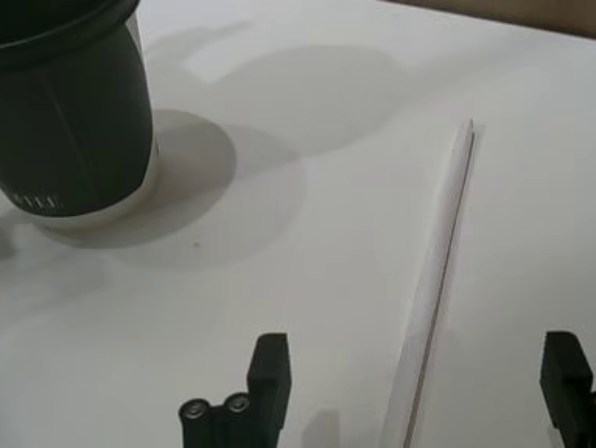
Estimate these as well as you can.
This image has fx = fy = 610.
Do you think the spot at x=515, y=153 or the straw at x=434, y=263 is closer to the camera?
The straw at x=434, y=263
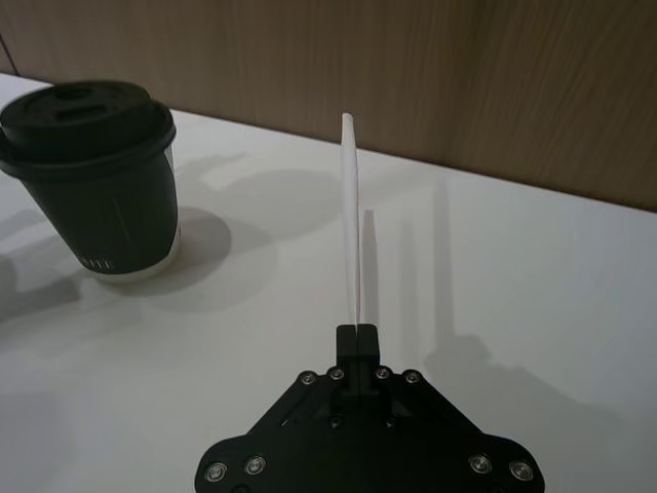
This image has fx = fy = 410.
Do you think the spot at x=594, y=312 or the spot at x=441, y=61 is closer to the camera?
The spot at x=594, y=312
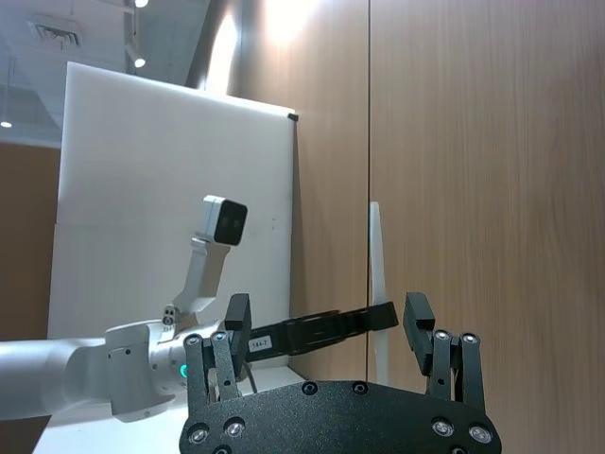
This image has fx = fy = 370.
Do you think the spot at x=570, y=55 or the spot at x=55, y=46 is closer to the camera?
The spot at x=570, y=55
